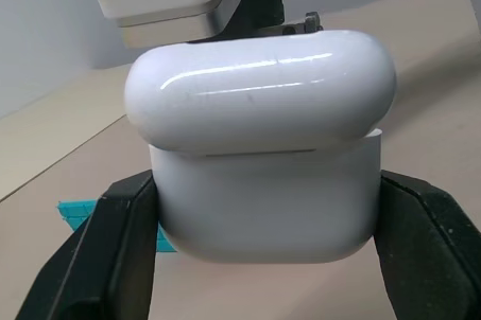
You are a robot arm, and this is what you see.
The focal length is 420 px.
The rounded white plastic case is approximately 4.6 centimeters in width.
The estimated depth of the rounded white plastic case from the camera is 7.2 centimeters.
